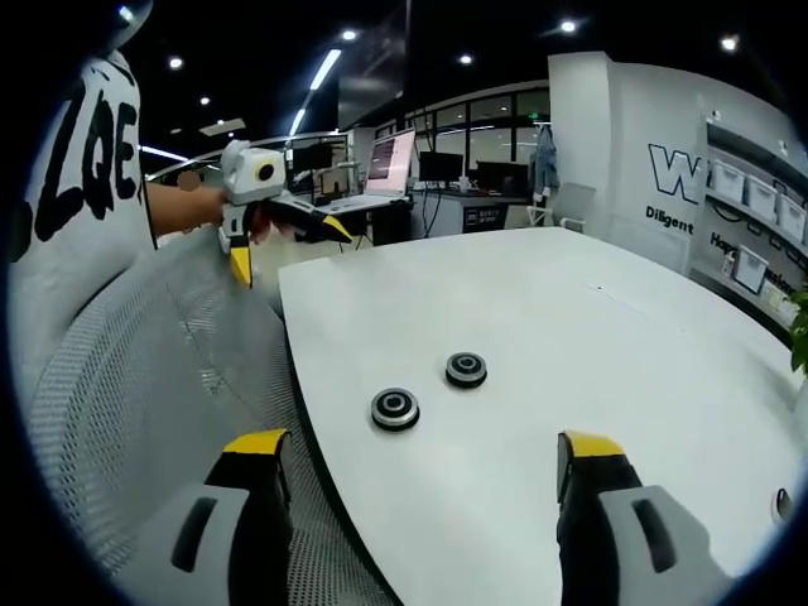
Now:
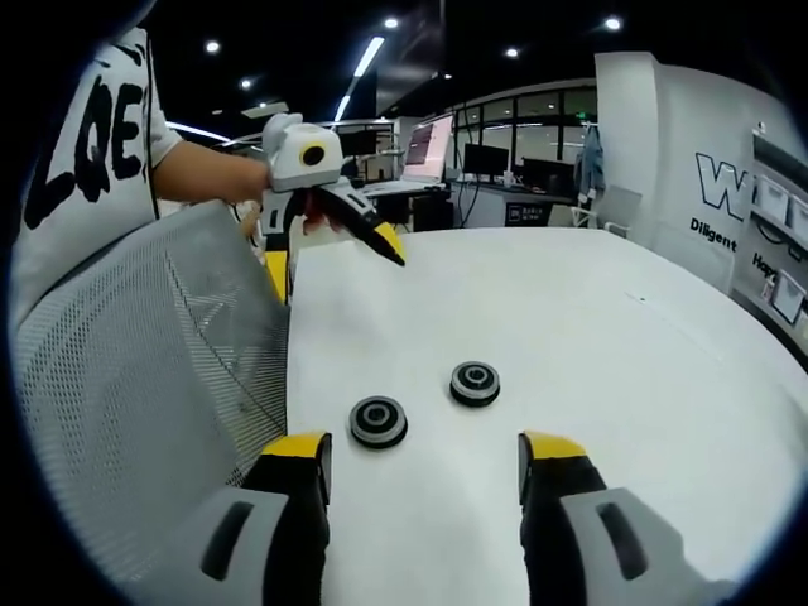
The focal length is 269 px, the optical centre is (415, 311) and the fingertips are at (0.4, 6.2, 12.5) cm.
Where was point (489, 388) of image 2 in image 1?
[478, 372]
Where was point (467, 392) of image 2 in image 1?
[461, 376]
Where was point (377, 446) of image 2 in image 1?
[395, 429]
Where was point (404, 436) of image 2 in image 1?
[418, 418]
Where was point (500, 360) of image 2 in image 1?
[483, 350]
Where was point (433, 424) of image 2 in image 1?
[436, 406]
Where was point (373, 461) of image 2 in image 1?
[392, 442]
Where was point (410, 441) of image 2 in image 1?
[422, 422]
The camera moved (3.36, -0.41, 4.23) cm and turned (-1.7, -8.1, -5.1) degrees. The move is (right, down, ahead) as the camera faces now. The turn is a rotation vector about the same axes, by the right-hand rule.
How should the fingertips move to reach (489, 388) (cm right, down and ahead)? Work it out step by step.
Same point in image 1: (478, 372)
Lens distortion: small
With the camera's turn undone = (478, 372) rotated by (1.7, 8.1, 5.1) degrees = (513, 373)
Parallax in x = 513 - 489 = 24 px
Pixels from centre = 513 - 415 = 98 px
Depth = (focal length · move right - pixels from centre · move ahead) / parallax = (269 · 3.36 - 98 · 4.23) / 24 = (903.84 - 414.54) / 24 = 489.3 / 24 = 20.4 cm
Right of the camera ≈ 5.9 cm
Down from the camera ≈ 6.2 cm
Offset = (right, down, depth) - fingertips = (5.9, 6.2, 20.4) - (0.4, 6.2, 12.5) = (5.5, 0.0, 7.9) cm
Between the fingers? no
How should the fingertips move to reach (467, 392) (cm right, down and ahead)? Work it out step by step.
Same point in image 1: (461, 376)
Lens distortion: small
With the camera's turn undone = (461, 376) rotated by (1.7, 8.1, 5.1) degrees = (495, 375)
Parallax in x = 495 - 467 = 28 px
Pixels from centre = 495 - 415 = 80 px
Depth = (focal length · move right - pixels from centre · move ahead) / parallax = (269 · 3.36 - 80 · 4.23) / 28 = (903.84 - 338.4) / 28 = 565.44 / 28 = 20.2 cm
Right of the camera ≈ 4.1 cm
Down from the camera ≈ 6.4 cm
Offset = (right, down, depth) - fingertips = (4.1, 6.4, 20.2) - (0.4, 6.2, 12.5) = (3.7, 0.2, 7.7) cm
Between the fingers? no
